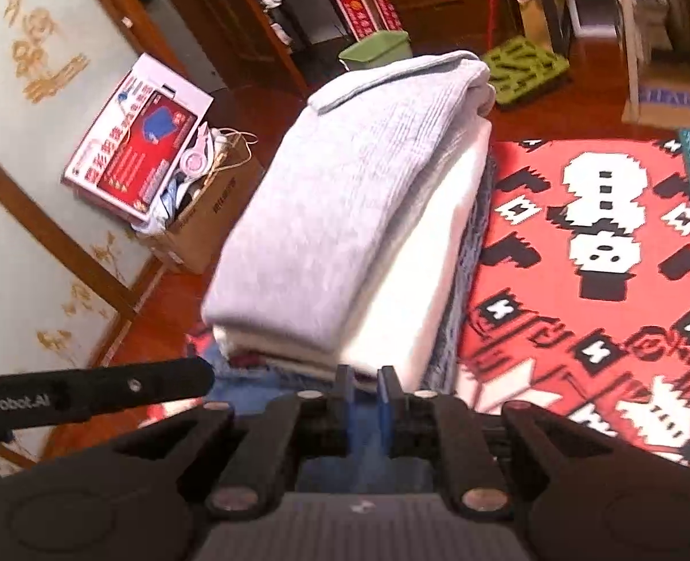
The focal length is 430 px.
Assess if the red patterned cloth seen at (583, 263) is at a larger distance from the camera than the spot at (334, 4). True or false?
False.
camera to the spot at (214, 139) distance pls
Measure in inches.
About 55.0 inches from the camera.
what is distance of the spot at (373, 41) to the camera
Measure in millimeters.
I'd estimate 1460 millimeters.
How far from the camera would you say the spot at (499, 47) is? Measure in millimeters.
Somewhere near 1308 millimeters.
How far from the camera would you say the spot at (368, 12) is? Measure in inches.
60.8 inches, roughly.
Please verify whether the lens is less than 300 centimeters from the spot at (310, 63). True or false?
True.
